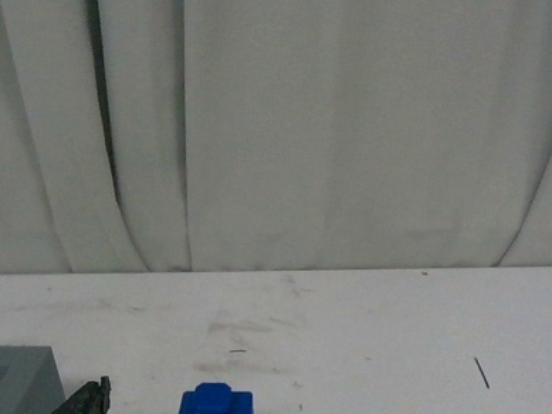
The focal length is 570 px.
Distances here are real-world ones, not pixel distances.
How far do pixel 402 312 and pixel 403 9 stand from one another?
0.278 meters

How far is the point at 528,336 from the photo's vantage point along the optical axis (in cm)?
51.9

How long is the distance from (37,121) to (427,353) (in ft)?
1.327

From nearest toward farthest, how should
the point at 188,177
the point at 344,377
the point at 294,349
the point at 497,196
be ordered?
the point at 344,377
the point at 294,349
the point at 188,177
the point at 497,196

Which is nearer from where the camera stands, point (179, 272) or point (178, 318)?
point (178, 318)

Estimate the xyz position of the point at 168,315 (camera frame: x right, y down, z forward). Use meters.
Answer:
(-0.107, 0.108, 0.551)

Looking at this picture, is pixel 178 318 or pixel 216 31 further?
pixel 178 318

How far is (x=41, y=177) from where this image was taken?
54.6 centimetres

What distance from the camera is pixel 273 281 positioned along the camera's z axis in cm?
60.6

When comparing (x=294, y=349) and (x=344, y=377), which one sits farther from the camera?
(x=294, y=349)

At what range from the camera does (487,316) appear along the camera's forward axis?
1.791ft

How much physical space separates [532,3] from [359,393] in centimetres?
36.7

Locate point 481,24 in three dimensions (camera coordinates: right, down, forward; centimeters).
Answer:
(17.7, -15.7, 50.3)

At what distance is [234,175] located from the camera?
0.550 m

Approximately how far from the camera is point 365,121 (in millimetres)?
535

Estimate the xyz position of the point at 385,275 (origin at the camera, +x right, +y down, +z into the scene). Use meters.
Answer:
(0.119, 0.076, 0.617)

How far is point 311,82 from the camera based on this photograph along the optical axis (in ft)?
1.666

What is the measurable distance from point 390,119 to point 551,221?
0.731 ft

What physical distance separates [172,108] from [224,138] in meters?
0.054

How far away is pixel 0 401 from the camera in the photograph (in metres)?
0.337

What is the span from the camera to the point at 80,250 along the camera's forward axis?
1.964 ft

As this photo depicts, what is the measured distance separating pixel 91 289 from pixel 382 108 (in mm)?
350

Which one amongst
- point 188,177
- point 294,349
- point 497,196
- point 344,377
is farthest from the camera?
point 497,196
